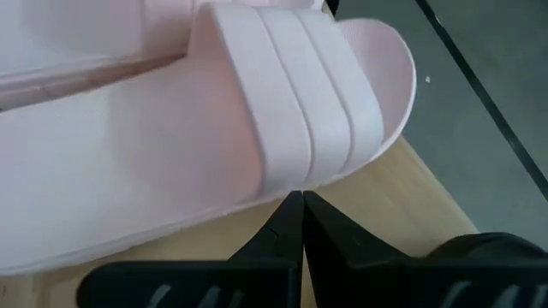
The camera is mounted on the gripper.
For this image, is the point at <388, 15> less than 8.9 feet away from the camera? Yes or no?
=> yes
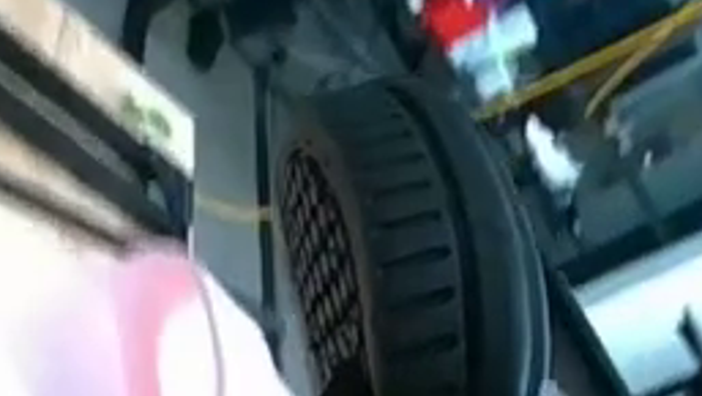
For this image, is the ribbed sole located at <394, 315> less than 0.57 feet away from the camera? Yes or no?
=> yes
